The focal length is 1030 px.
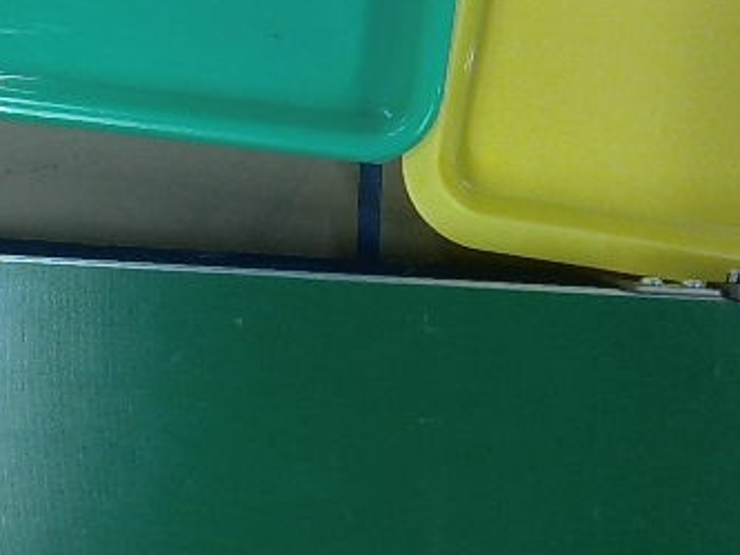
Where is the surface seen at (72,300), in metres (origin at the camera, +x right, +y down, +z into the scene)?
(-0.112, 0.009, 0.381)

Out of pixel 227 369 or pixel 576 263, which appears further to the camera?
pixel 576 263

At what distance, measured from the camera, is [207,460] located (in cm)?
38.7

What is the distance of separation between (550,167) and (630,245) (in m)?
0.049

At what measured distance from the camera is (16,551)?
386 mm

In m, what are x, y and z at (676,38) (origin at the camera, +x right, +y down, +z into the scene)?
(0.126, -0.099, 0.450)

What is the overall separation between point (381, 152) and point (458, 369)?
0.093 meters

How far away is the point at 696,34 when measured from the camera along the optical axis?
0.450 m

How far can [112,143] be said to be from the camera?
44.3cm

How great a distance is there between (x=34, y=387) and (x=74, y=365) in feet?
0.059

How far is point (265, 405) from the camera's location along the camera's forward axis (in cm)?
38.7

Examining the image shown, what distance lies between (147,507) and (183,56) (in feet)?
0.619

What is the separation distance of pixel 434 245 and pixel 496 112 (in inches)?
2.43

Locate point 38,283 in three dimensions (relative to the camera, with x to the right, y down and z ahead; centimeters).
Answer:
(-12.5, 0.2, 37.9)

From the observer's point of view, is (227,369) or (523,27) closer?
(227,369)

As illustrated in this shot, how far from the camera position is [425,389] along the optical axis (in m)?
0.389

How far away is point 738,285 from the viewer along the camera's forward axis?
1.293ft

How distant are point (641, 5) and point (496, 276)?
0.126 meters

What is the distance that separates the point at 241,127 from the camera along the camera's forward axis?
41.5cm

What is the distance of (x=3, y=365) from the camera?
381 millimetres

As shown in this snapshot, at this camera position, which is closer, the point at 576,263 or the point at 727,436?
the point at 727,436
